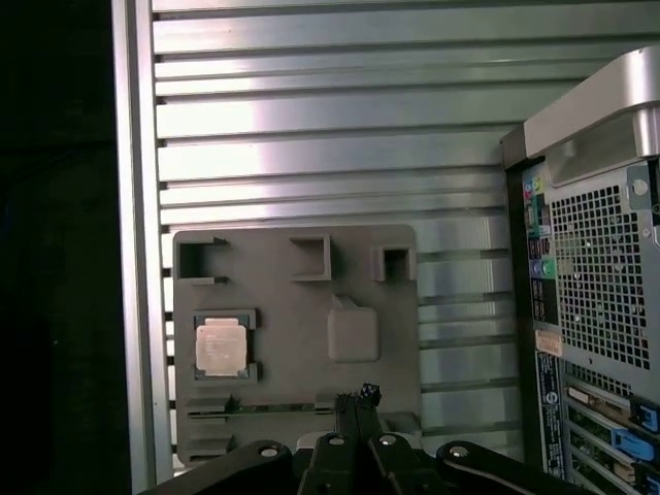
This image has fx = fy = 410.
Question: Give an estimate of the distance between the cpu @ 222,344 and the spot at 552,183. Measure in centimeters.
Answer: 29.9 centimetres

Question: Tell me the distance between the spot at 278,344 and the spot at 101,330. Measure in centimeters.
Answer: 105.1 centimetres

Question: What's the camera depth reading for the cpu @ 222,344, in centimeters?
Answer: 34.9 centimetres

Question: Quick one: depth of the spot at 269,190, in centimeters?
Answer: 37.6 centimetres

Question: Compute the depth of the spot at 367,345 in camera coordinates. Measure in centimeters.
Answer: 22.7 centimetres

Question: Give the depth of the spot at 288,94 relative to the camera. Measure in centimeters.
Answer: 37.8 centimetres

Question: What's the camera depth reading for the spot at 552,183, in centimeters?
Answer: 31.7 centimetres

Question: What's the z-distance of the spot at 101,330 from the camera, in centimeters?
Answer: 119.6 centimetres

